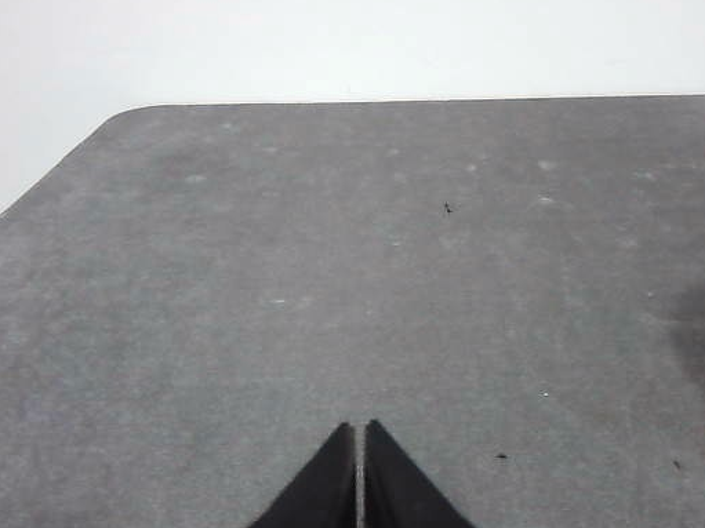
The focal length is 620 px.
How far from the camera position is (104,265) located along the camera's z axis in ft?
1.359

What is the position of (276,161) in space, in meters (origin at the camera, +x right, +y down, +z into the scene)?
(-0.068, -0.091, 0.566)

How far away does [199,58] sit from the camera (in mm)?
680

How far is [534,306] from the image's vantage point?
359mm

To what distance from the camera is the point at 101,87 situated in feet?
2.282

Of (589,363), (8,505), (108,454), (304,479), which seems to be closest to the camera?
(304,479)

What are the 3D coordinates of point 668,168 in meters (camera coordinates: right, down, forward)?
(0.262, -0.079, 0.522)

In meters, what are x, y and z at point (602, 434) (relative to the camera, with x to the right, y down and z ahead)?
(0.110, 0.076, 0.274)

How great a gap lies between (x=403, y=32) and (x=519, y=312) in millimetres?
409

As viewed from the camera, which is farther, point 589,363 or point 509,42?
point 509,42

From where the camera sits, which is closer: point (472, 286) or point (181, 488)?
point (181, 488)

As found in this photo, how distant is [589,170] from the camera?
0.524 metres

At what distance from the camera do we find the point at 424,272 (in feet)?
1.297

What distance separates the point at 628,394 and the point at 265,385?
17.4 cm

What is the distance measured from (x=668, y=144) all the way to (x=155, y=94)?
1.713ft

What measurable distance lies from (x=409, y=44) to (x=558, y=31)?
6.05 inches

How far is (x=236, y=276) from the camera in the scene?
0.397 m

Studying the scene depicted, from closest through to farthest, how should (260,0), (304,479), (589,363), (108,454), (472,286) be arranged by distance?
(304,479), (108,454), (589,363), (472,286), (260,0)

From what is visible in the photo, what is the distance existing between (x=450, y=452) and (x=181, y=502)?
0.372 feet

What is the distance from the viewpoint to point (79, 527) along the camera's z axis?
24.2cm

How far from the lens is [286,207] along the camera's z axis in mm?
481

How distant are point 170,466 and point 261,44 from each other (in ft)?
1.688
